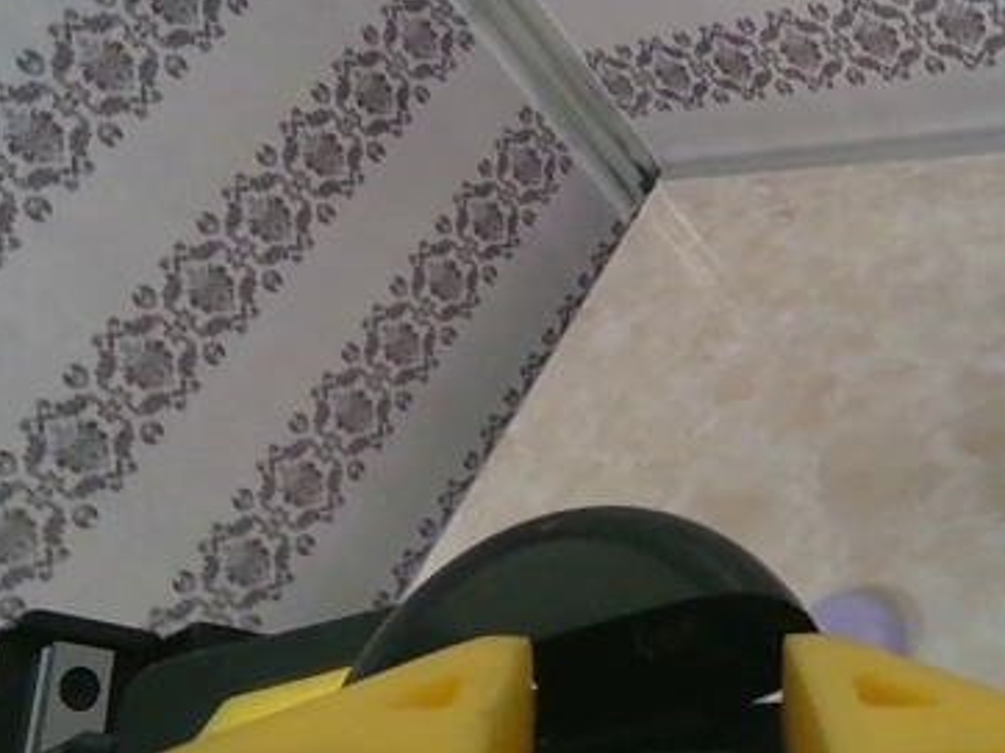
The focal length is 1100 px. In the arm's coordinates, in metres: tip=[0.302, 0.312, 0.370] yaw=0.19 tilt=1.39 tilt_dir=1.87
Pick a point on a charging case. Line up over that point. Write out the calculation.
Charging case: pixel (601, 573)
Where the gripper would land: (660, 691)
Offset right in the picture ≈ -0.002 m
Offset up in the picture ≈ 0.007 m
Picture right, in the arm's axes = (cos(yaw), sin(yaw)) = (cos(0.19), sin(0.19)) = (0.982, 0.189)
Picture up, in the arm's axes = (-sin(yaw), cos(yaw)) = (-0.189, 0.982)
Move = offset right · picture right + offset up · picture up = -0.002 · (0.982, 0.189) + 0.007 · (-0.189, 0.982) = (-0.003, 0.006) m
Goal = tip + move = (0.302, 0.312) + (-0.003, 0.006) = (0.299, 0.318) m
Distance to move = √((-0.003)² + 0.006²) = 0.007 m
Lined up before moving (within 0.02 m)? 0.007 < 0.02, so yes
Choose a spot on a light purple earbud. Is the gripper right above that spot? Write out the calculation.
Light purple earbud: pixel (867, 612)
Where the gripper would land: (660, 691)
Offset right in the picture ≈ -0.100 m (as if seen from straight overhead; perspective puts the point's pixel right of the landing spot)
Offset up in the picture ≈ 0.246 m
Picture right, in the arm's axes = (cos(yaw), sin(yaw)) = (cos(0.19), sin(0.19)) = (0.982, 0.189)
Picture up, in the arm's axes = (-sin(yaw), cos(yaw)) = (-0.189, 0.982)
Move = offset right · picture right + offset up · picture up = -0.100 · (0.982, 0.189) + 0.246 · (-0.189, 0.982) = (-0.145, 0.223) m
Goal = tip + move = (0.302, 0.312) + (-0.145, 0.223) = (0.157, 0.535) m
Distance to move = √((-0.145)² + 0.223²) = 0.266 m
Lined up (within 0.02 m)? 0.266 ≥ 0.02, so no
